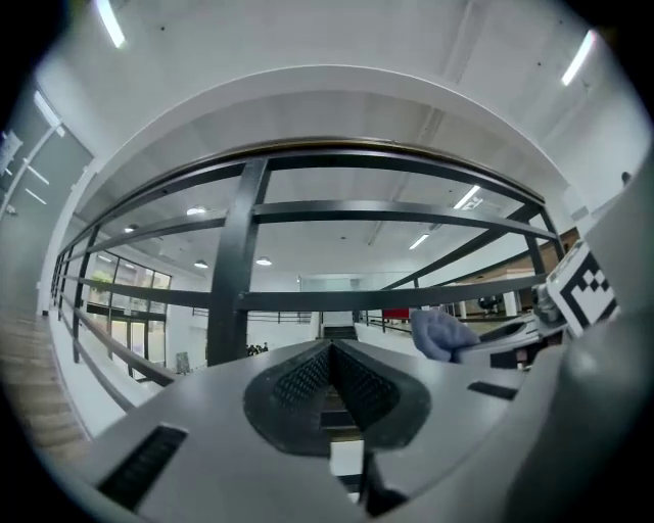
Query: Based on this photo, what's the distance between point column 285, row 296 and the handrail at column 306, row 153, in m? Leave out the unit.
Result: 0.333
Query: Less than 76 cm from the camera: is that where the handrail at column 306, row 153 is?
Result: yes
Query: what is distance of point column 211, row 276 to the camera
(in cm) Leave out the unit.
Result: 664.6
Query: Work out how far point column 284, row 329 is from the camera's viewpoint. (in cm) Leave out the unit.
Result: 585.6
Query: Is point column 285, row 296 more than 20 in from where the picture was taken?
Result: no
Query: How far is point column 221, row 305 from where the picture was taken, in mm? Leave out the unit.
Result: 210
